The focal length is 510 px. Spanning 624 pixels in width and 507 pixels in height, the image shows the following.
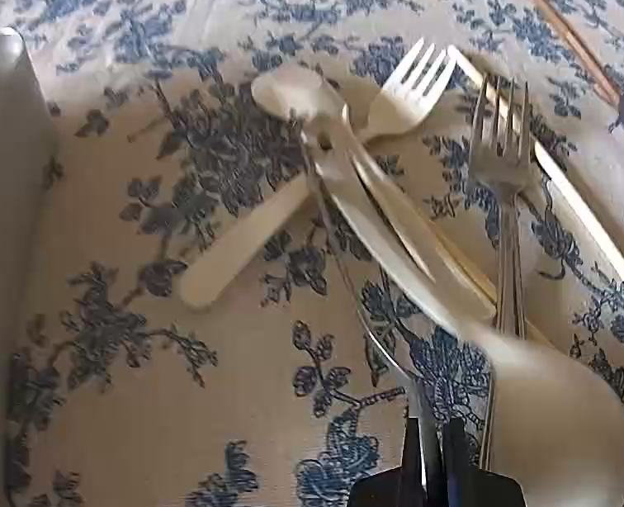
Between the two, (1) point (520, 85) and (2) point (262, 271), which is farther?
(1) point (520, 85)

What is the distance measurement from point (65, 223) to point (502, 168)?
180 millimetres

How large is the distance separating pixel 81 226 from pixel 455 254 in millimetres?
142

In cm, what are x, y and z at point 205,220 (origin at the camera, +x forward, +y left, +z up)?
(18.5, 4.0, 1.3)

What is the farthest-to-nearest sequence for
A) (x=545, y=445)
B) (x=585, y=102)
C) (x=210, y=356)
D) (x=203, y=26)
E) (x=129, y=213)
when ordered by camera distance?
1. (x=203, y=26)
2. (x=585, y=102)
3. (x=129, y=213)
4. (x=210, y=356)
5. (x=545, y=445)

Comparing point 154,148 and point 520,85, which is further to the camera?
point 520,85

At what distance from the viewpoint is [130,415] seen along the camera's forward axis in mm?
145

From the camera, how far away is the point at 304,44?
24.9cm

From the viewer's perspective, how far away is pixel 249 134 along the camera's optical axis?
211mm

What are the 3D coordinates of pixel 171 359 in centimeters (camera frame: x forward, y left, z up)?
(15.5, 4.6, -3.2)

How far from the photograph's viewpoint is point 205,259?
0.554 feet

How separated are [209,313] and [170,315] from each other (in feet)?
0.044

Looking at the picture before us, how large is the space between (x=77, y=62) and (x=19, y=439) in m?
0.197

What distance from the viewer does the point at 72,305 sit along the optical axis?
0.166 m

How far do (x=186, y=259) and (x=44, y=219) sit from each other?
0.226ft

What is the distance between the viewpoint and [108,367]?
153mm

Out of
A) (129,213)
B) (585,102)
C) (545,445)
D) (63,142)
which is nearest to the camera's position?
(545,445)

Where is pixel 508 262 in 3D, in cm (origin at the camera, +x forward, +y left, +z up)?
(17.3, -7.0, -0.3)

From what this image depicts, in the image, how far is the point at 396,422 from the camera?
5.65 inches

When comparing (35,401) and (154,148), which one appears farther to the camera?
(154,148)

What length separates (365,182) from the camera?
18.3cm

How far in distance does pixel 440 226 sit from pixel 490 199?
0.091 ft

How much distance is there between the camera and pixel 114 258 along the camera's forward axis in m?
0.176
